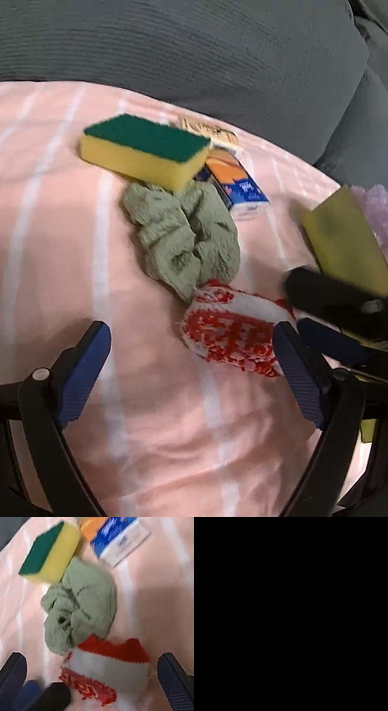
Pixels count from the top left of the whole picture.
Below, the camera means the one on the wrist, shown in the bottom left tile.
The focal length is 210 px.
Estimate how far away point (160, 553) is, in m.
0.162
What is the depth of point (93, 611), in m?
0.181
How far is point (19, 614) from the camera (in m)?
0.267
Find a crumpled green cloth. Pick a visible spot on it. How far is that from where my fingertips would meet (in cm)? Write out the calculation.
Where the fingertips would meet: pixel (93, 657), depth ≈ 12.9 cm
Crumpled green cloth: pixel (80, 605), depth ≈ 19.0 cm
Ahead = object depth - fingertip depth = 19.0 - 12.9 = 6.1 cm
Right of the fingertips ≈ -1.2 cm
Down from the fingertips ≈ -3.1 cm
Distance = sqrt(ahead^2 + right^2 + down^2) = sqrt(6.1^2 + (-1.2)^2 + (-3.1)^2) = 6.9 cm
